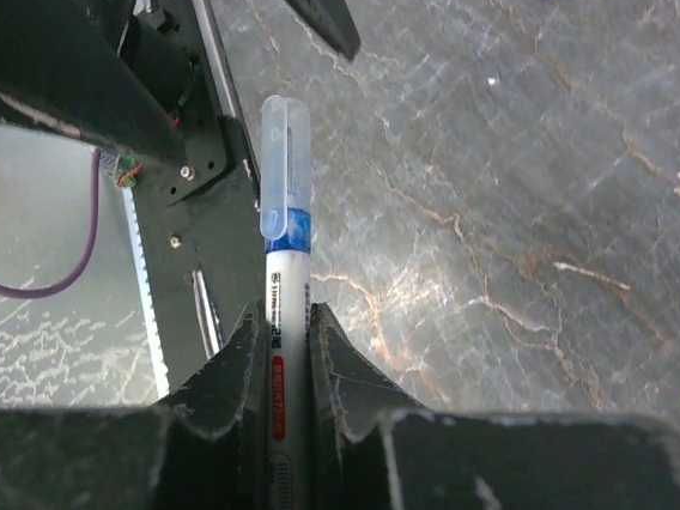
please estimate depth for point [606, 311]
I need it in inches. Roughly 9.9 inches
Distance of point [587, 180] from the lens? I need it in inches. Roughly 10.4 inches
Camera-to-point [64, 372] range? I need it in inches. Roughly 16.8 inches
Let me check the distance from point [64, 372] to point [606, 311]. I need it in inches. Roughly 16.1 inches
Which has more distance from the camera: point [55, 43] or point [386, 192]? Point [386, 192]
